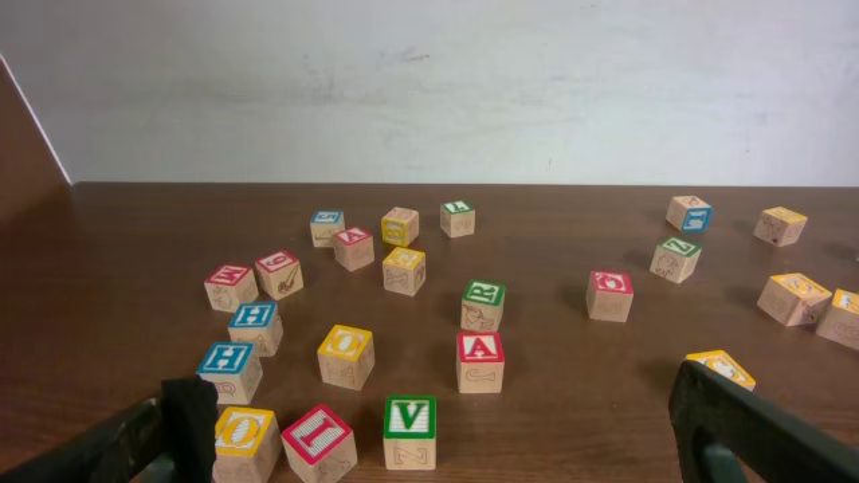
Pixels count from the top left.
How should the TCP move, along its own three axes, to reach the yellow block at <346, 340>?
5.9 centimeters left, 12.7 centimeters down, 17.8 centimeters forward

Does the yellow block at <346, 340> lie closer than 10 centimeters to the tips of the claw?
No

